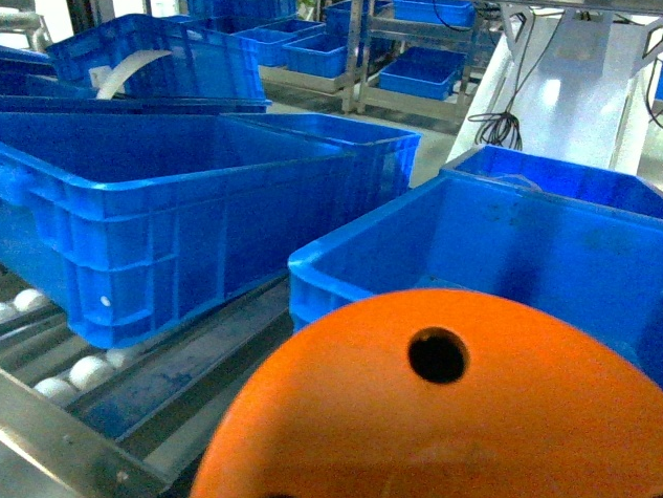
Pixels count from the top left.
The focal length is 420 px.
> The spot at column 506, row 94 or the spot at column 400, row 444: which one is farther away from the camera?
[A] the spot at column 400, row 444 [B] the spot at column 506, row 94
[B] the spot at column 506, row 94
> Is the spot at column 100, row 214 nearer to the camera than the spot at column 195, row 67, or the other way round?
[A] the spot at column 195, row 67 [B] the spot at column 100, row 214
[B] the spot at column 100, row 214
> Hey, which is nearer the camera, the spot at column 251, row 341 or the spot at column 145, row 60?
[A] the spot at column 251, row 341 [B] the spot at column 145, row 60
[A] the spot at column 251, row 341
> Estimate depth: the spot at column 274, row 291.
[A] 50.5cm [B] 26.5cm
[A] 50.5cm
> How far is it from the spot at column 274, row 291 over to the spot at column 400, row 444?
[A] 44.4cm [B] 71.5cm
[A] 44.4cm
